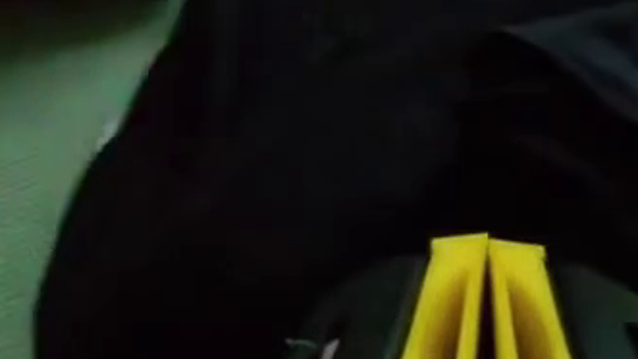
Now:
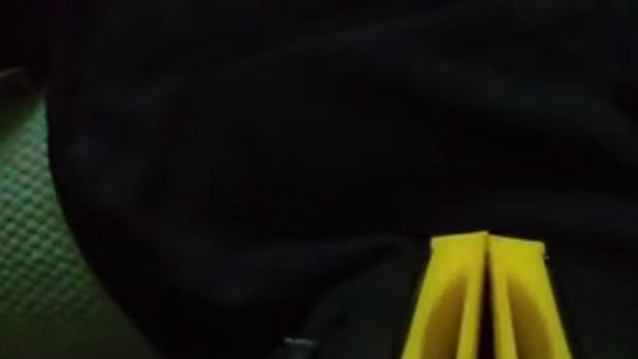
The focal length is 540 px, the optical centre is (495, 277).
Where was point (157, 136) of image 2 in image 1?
out of view
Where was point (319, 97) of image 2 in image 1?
out of view
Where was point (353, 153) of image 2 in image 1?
out of view
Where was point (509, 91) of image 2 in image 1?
out of view
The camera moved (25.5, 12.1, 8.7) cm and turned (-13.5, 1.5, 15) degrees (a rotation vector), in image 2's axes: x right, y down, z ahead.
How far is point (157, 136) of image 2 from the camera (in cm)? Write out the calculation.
Same point in image 1: out of view, so can't triangulate
Depth: about 18.1 cm
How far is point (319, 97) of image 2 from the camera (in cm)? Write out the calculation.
Same point in image 1: out of view, so can't triangulate
Depth: about 18.7 cm
